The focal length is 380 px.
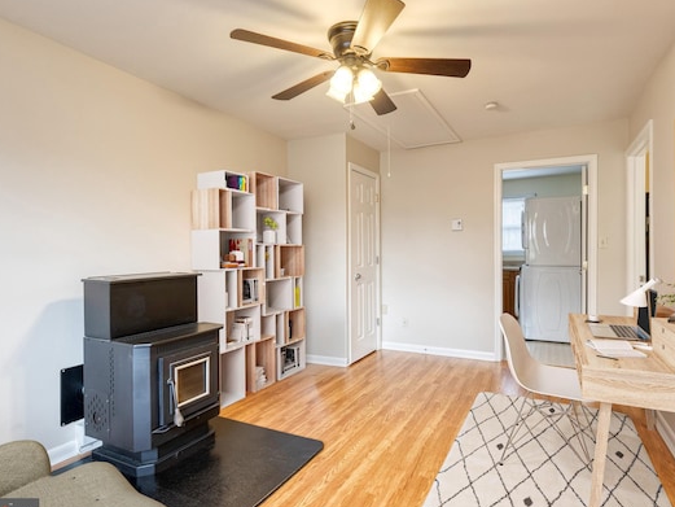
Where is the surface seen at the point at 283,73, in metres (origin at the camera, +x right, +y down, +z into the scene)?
(-0.37, -1.25, 2.65)

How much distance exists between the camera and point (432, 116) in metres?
3.39

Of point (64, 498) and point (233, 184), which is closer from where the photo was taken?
point (64, 498)

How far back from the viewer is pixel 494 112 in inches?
130

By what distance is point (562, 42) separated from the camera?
2.14 metres

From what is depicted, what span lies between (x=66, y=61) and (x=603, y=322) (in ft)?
12.4

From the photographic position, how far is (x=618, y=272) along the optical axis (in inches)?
136

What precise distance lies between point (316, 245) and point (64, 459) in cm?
265

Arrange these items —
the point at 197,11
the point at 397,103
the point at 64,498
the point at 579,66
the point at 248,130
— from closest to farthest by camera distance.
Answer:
the point at 64,498
the point at 197,11
the point at 579,66
the point at 397,103
the point at 248,130

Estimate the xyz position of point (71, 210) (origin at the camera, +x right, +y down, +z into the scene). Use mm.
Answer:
(-1628, -265, 2464)

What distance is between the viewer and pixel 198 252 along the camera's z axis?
10.4ft

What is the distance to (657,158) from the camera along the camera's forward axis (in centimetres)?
241

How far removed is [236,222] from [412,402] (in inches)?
85.2

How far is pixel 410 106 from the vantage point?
127 inches

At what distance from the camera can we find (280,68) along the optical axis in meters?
2.57

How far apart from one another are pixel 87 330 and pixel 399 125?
9.94ft

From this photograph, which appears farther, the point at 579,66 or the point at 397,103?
the point at 397,103

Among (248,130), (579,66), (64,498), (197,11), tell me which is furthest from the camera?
(248,130)

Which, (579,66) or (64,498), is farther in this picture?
(579,66)

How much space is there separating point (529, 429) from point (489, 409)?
14.6 inches

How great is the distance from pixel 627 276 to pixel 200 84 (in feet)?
13.1

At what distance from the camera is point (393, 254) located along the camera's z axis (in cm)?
468

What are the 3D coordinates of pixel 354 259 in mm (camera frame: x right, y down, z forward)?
(200, 71, 4193)
